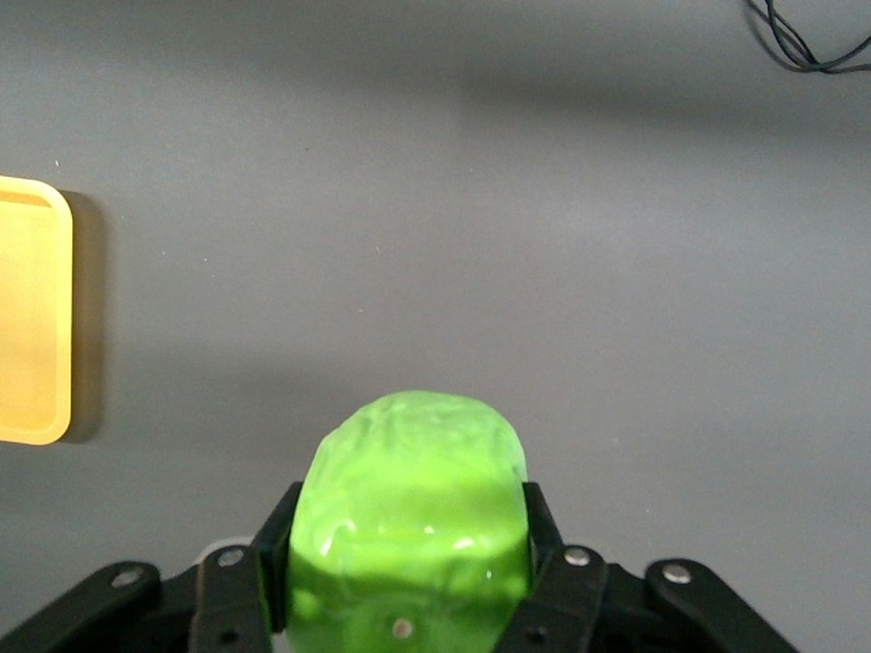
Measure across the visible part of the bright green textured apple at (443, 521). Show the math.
True size: about 5.6 cm
Edge pixels: (294, 521), (526, 521)
Size in pixels = 526 - 294 = 232 px
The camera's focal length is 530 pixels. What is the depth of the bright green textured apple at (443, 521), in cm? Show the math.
Depth = focal length * true size / size in pixels = 530 * 5.6 / 232 = 12.8 cm
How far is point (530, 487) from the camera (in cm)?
15.0
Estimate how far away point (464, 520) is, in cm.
12.1
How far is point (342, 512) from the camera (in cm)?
12.2
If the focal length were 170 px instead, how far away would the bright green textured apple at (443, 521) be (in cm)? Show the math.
Depth = focal length * true size / size in pixels = 170 * 5.6 / 232 = 4.1 cm
